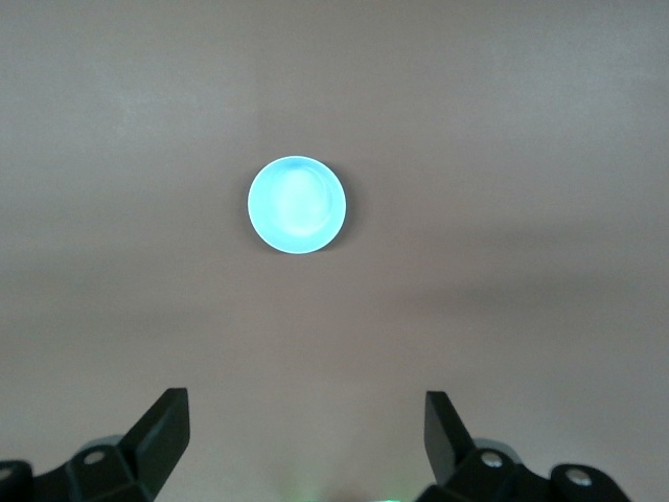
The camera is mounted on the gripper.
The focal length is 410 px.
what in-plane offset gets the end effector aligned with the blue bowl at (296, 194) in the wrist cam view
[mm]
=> 39 mm to the left; 93 mm up
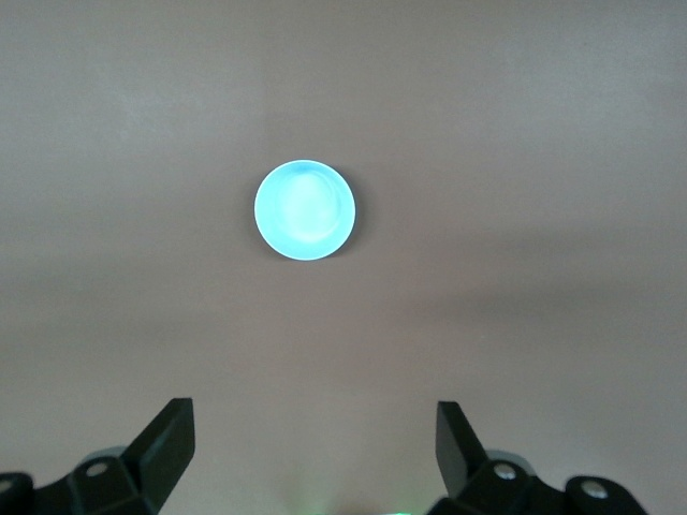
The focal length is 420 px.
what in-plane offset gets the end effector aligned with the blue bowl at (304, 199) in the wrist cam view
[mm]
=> 39 mm to the left; 93 mm up
